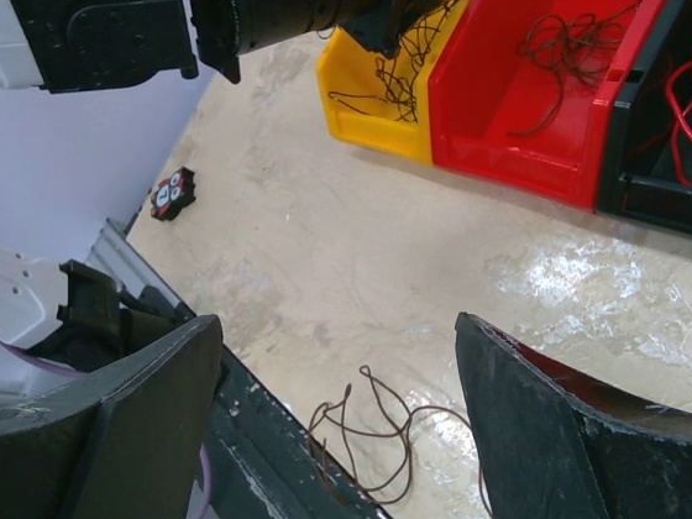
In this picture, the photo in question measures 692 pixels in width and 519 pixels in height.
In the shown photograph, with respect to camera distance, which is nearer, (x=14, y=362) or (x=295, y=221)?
(x=295, y=221)

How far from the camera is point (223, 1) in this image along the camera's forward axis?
0.779 ft

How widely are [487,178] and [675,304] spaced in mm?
134

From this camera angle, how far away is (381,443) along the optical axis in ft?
1.152

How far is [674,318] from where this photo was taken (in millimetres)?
269

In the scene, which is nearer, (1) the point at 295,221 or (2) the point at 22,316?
(2) the point at 22,316

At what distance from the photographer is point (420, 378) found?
349 millimetres

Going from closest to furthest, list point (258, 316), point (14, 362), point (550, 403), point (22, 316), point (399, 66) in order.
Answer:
1. point (550, 403)
2. point (22, 316)
3. point (399, 66)
4. point (258, 316)
5. point (14, 362)

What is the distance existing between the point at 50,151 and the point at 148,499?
0.676m

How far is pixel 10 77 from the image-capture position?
0.231 metres

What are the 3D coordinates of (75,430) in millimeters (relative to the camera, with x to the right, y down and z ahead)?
(-39, 24, 68)

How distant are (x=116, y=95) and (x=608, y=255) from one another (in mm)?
638

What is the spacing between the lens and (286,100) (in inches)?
21.80

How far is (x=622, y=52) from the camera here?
0.254 m

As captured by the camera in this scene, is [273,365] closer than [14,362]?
Yes

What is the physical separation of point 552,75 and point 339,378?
281 mm

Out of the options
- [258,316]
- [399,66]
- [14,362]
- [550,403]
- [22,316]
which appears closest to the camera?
[550,403]

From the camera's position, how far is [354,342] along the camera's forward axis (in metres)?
0.394

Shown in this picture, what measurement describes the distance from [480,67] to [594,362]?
21.2cm

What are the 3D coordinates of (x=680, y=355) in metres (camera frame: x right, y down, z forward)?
(0.181, 0.052, 0.262)

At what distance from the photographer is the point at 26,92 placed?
1.949ft

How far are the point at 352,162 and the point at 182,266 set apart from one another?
9.93 inches

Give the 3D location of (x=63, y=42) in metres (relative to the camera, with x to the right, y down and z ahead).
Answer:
(-0.132, -0.101, 0.225)
